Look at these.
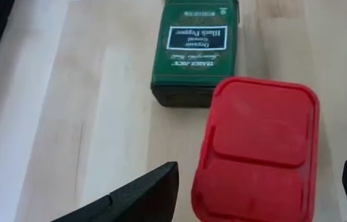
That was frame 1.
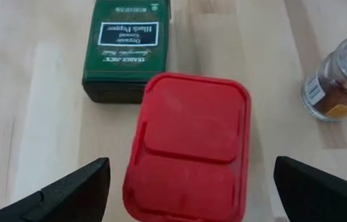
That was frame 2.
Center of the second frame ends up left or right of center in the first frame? Right
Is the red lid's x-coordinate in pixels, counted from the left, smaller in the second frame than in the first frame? Yes
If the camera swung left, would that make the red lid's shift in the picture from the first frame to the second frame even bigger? No
